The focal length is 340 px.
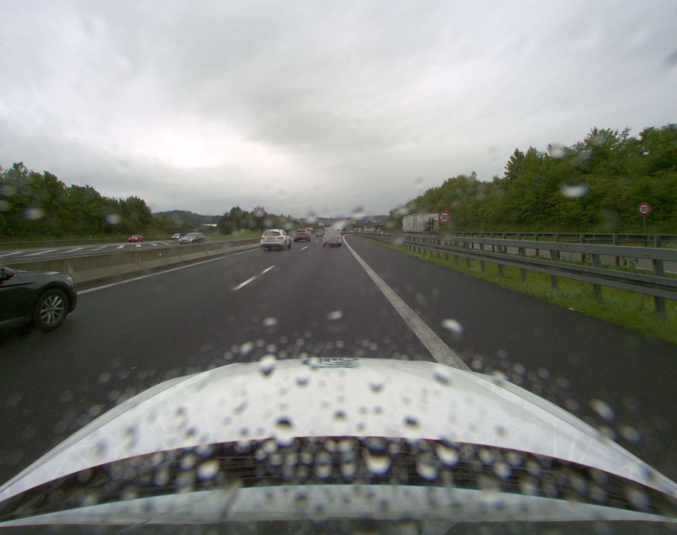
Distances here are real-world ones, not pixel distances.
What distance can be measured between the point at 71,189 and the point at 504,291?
80.0m

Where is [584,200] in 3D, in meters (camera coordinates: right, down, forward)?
(21.65, -5.89, 30.67)

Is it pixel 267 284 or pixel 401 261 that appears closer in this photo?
pixel 267 284

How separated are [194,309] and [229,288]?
7.60 feet

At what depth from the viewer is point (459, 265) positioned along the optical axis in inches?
583

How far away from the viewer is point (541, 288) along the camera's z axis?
812 centimetres

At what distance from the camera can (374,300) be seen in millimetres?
7588

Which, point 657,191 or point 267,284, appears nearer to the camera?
point 267,284

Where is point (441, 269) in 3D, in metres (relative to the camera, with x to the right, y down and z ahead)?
(3.80, 0.04, 12.97)

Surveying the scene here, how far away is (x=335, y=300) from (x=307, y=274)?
466cm

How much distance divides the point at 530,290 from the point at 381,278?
4.03m

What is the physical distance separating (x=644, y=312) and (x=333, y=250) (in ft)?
66.1

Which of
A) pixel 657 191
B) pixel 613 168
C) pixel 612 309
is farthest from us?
pixel 613 168

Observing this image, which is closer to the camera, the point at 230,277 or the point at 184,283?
the point at 184,283

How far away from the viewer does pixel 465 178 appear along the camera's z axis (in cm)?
7553

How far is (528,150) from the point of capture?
49115 mm

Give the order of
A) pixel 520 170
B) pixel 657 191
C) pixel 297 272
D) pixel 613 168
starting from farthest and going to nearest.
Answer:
1. pixel 520 170
2. pixel 613 168
3. pixel 657 191
4. pixel 297 272

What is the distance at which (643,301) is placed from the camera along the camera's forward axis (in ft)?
22.0

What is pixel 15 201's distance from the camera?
151ft

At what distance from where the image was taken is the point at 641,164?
27117 millimetres

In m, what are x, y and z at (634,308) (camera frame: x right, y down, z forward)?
(5.39, 0.71, 6.61)

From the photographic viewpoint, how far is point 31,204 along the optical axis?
49.1 m

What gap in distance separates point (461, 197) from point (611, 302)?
68.1 meters
